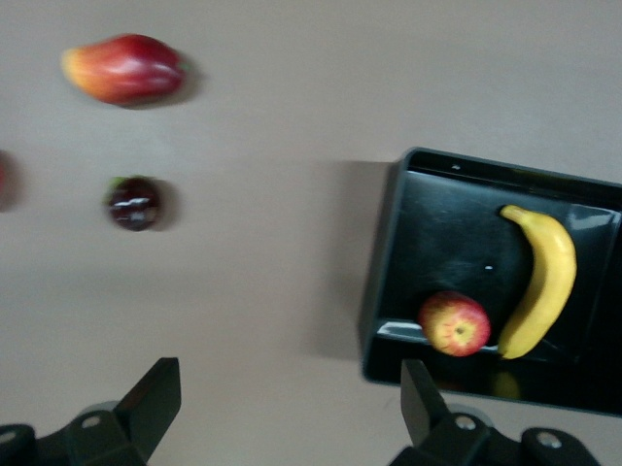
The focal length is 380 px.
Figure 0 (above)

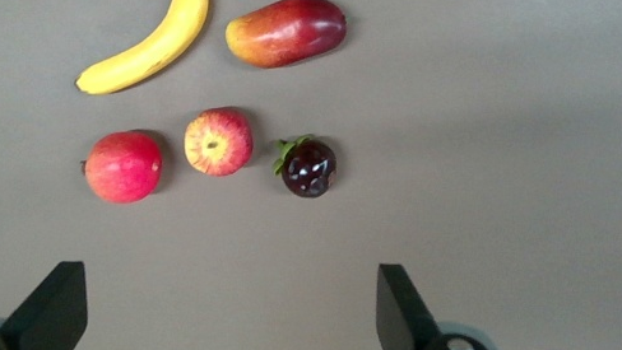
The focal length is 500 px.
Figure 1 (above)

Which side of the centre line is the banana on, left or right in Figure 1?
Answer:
left
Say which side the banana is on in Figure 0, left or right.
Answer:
right
